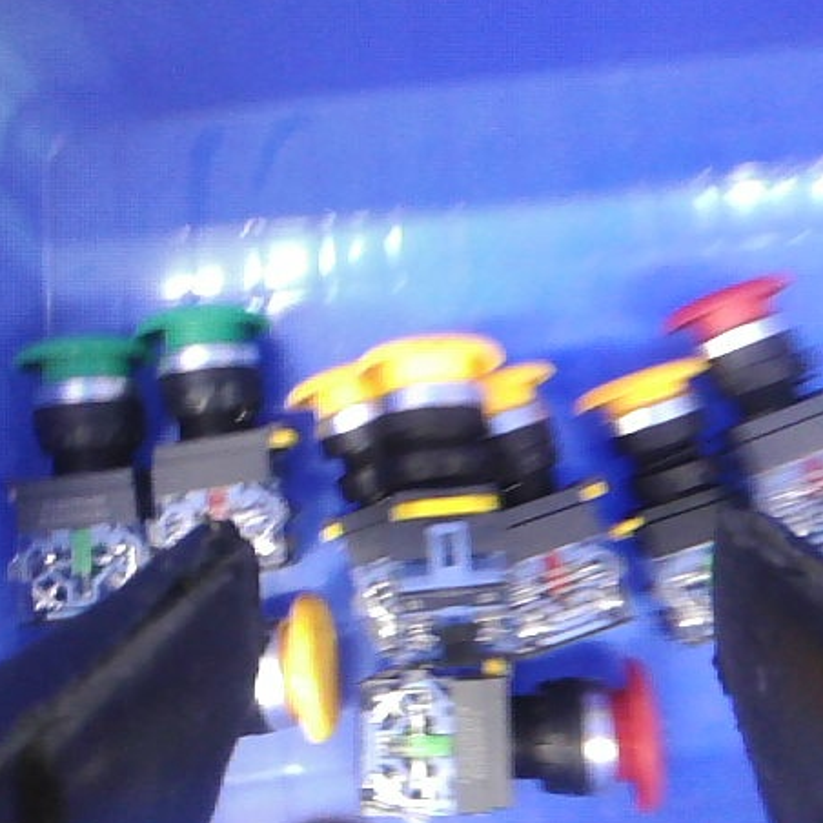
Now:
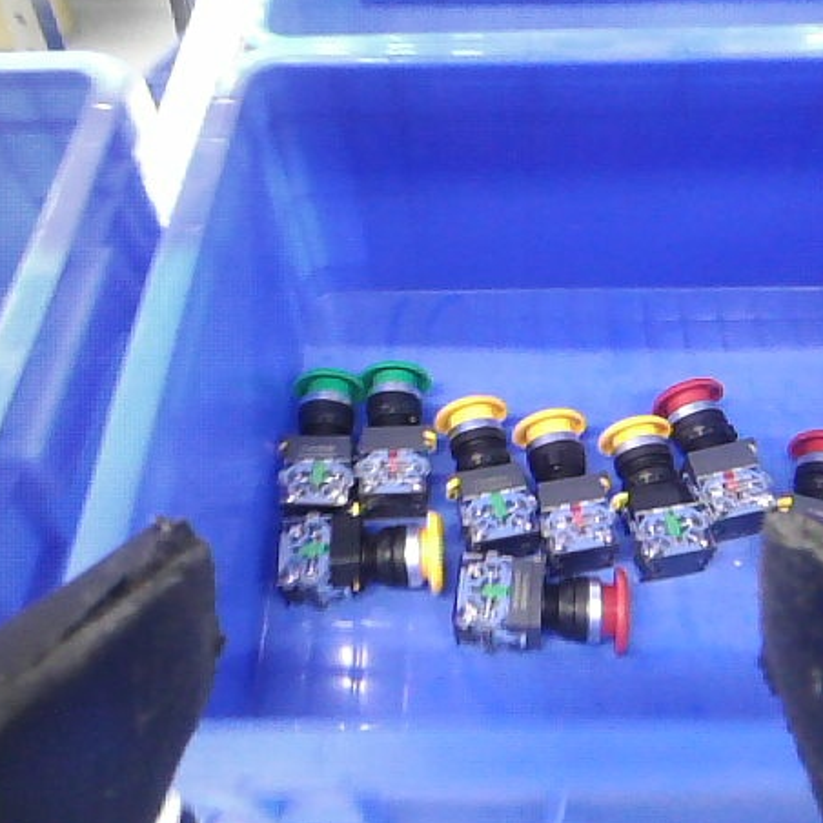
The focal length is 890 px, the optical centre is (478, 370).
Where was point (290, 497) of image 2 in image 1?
[38, 605]
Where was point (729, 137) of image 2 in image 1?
out of view
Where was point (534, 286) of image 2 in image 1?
[438, 84]
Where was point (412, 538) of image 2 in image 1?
[269, 658]
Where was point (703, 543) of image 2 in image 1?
hidden
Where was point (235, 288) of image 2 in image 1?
out of view
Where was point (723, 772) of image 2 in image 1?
out of view
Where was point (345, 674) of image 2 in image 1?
out of view
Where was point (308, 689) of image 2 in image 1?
out of view
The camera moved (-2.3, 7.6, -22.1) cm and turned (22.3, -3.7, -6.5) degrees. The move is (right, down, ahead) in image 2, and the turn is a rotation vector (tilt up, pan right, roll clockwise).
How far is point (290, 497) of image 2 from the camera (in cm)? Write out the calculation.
Same point in image 1: (38, 605)
Lens distortion: small
Without the rotation = (38, 605) rotated by (-22.3, 3.7, 6.5) degrees = (-17, 962)
Disparity in y = 962 − 497 = 465 px
Pixels from centre = 962 − 370 = 592 px
Depth = (focal length × move down − pixels from centre × move ahead) ÷ disparity = (890 × 7.6 − 592 × (-22.1)) ÷ 465 = (6764 − (-13083.2)) ÷ 465 = 19847.2 ÷ 465 = 42.7 cm
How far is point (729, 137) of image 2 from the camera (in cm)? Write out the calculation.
Same point in image 1: out of view, so can't triangulate
Estimated depth ≈ 44.8 cm
